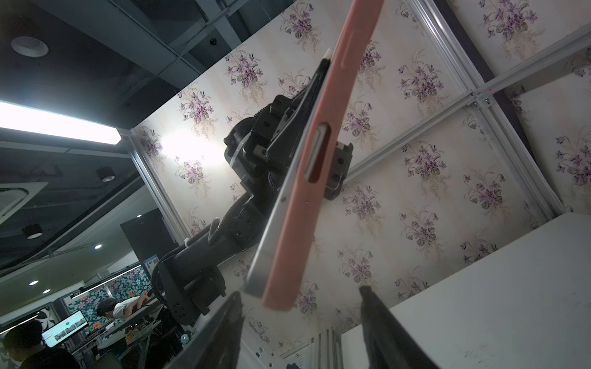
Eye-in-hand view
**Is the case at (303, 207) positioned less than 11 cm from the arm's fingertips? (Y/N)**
Y

